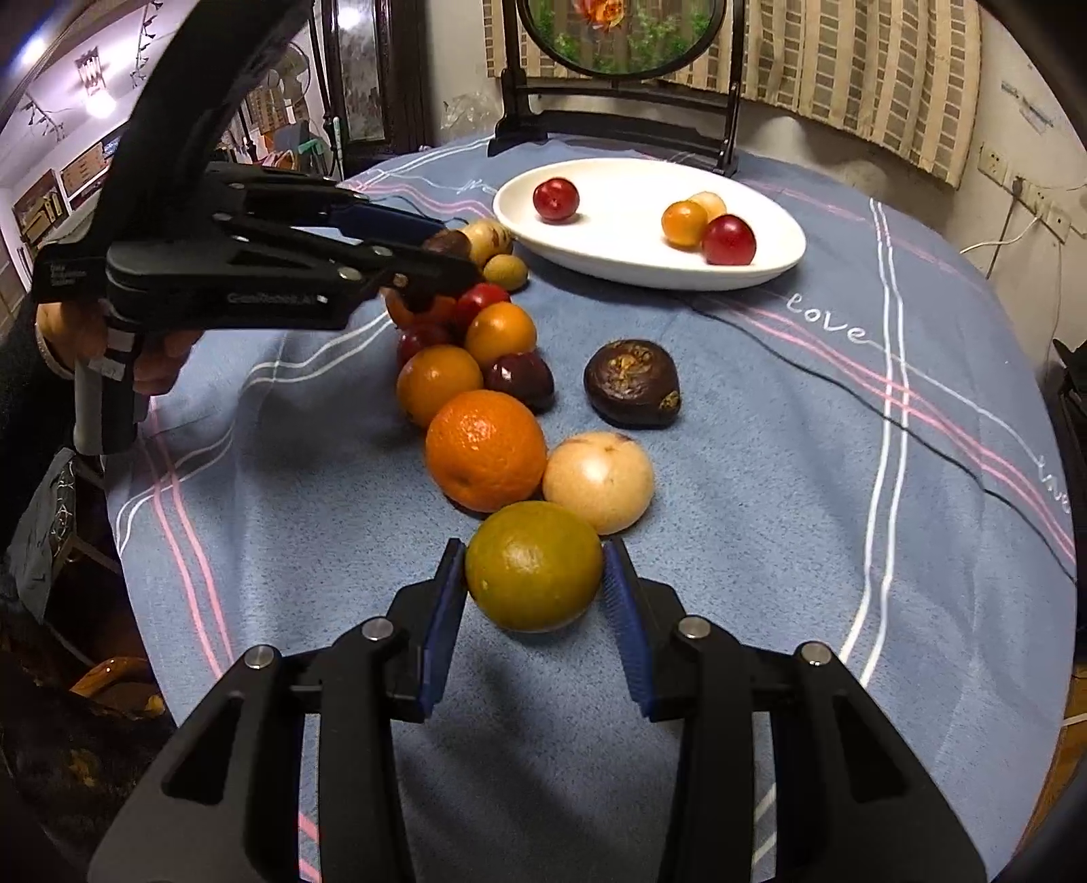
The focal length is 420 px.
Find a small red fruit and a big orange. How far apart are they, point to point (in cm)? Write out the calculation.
Small red fruit: pixel (556, 197), depth ≈ 29.2 cm
Big orange: pixel (484, 443), depth ≈ 14.1 cm
Offset in the image plane ≈ 19.8 cm
Depth offset = 29.2 − 14.1 = 15.1 cm
Distance = √(offset in the image plane² + depth offset²) = √(19.8² + 15.1²) = 24.9 cm
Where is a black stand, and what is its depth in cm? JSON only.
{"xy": [518, 127], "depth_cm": 53.3}
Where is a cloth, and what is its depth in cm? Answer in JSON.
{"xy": [862, 482], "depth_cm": 15.5}
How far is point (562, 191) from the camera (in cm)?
29.0
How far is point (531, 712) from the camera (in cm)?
11.5
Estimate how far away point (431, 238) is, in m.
0.167
